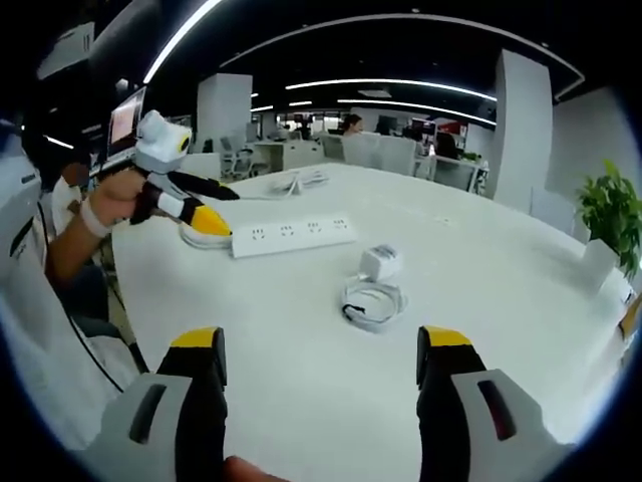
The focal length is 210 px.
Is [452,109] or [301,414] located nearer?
[301,414]

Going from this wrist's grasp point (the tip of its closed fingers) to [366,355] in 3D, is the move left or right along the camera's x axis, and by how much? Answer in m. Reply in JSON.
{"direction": "right", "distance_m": 0.032}

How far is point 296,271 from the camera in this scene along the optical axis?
0.945 ft

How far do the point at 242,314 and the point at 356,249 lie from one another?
0.681 feet

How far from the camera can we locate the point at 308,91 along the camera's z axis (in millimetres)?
4512

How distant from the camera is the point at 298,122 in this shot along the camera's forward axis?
4.90 metres

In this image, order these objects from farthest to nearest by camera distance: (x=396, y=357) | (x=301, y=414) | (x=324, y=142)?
1. (x=324, y=142)
2. (x=396, y=357)
3. (x=301, y=414)

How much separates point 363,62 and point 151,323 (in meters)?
4.95

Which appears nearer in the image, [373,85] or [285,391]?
[285,391]

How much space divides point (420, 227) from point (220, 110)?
4.92 metres

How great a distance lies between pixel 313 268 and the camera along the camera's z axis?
0.29 metres

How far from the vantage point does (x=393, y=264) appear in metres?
0.27

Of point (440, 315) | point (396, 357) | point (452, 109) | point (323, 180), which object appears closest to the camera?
point (396, 357)

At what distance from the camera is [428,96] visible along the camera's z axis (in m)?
3.73

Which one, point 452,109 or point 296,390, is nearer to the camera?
point 296,390

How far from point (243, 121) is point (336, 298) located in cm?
507.1

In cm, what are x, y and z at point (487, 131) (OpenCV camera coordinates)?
(412.8, -270.2, 352.2)

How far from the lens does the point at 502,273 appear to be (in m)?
0.28

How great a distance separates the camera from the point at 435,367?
0.07 metres

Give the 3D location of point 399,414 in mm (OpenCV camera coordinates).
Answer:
(63, 140, 118)

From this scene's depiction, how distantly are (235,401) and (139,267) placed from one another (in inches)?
11.34

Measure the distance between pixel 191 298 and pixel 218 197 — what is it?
0.18 meters

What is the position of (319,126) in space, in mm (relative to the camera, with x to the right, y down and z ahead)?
(-34, -2887, 4840)

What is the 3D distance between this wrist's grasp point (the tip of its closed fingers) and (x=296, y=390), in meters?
0.08

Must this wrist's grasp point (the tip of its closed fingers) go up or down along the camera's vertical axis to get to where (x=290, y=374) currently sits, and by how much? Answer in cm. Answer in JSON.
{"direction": "down", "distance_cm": 6.1}

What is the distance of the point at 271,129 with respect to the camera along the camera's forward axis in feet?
16.39

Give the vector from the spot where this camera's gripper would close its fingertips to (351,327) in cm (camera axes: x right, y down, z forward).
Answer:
(2.1, 3.6, 7.8)
